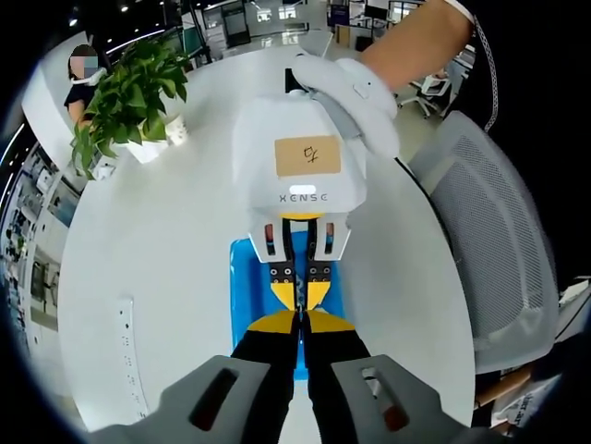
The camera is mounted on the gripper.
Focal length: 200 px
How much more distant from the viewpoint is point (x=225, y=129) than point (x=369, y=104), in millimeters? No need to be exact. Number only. 379
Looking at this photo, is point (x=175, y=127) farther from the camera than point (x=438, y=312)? yes
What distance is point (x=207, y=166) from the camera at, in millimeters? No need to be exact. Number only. 378
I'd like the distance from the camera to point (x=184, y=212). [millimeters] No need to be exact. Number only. 324
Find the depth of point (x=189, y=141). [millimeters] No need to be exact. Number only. 439
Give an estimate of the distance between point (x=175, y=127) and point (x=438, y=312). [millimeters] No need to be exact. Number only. 671
